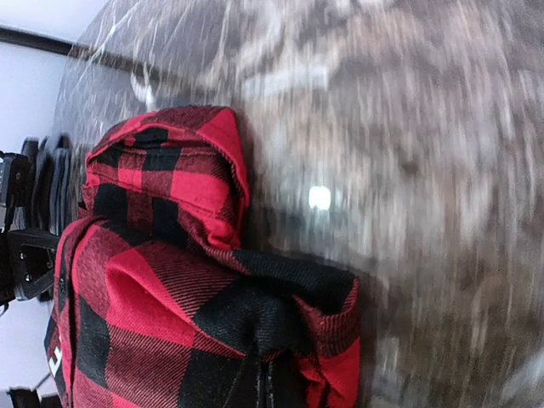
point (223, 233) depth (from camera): 10.5cm.
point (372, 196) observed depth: 8.3cm.
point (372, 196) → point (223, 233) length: 5.4cm.
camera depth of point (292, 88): 10.2cm.
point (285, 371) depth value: 7.1cm.
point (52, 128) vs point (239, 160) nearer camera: Point (239, 160).
